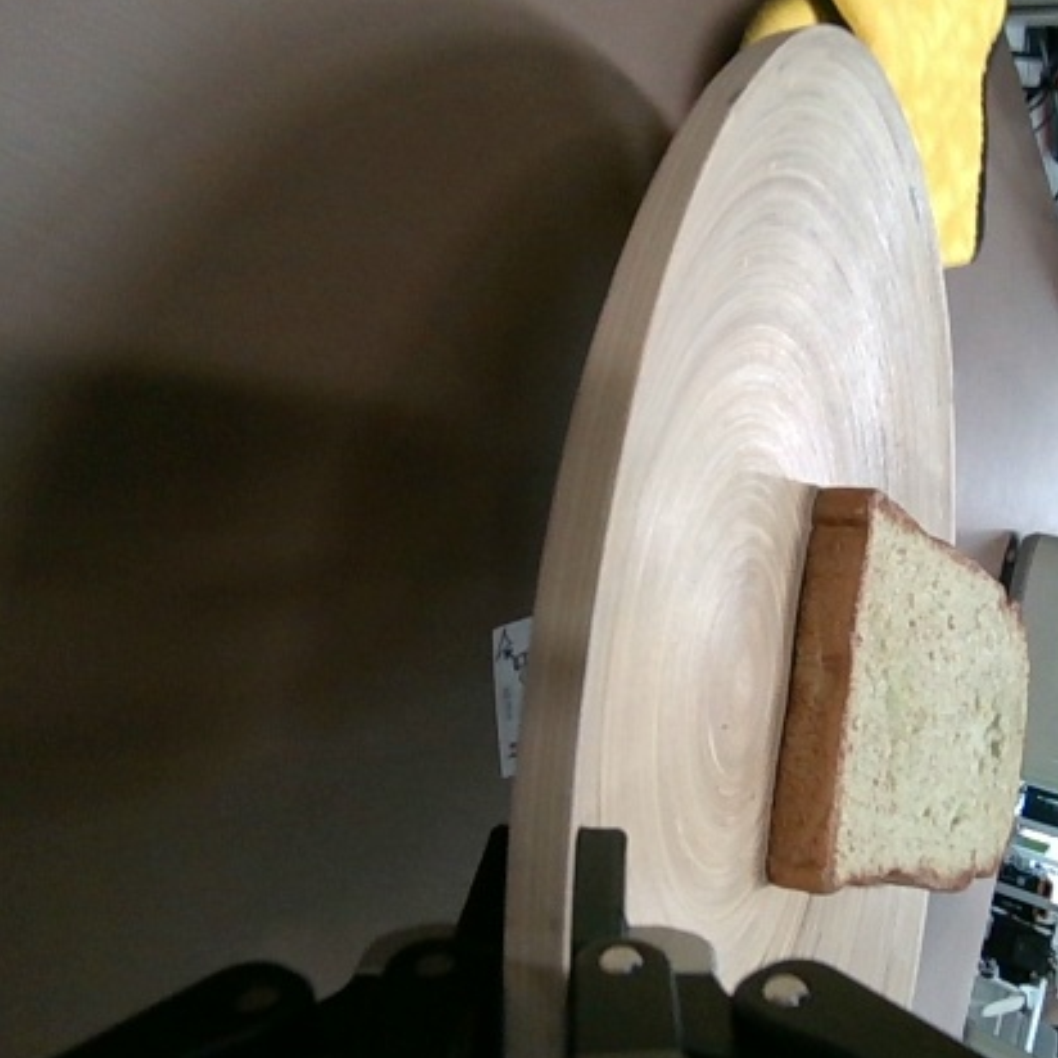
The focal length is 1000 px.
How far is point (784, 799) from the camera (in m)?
0.276
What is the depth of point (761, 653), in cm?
26.3
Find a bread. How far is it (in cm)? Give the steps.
Position in the image: (900, 766)
Opposite edges: (884, 881), (929, 537)
Span in the image = √((929 − 884)² + (881 − 537)²) = 347 px
True span ≈ 10.3 cm
Distance = focal length × true span ÷ span in the image = 1000 × 10.3 ÷ 347 = 29.7 cm
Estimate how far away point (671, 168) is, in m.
0.159
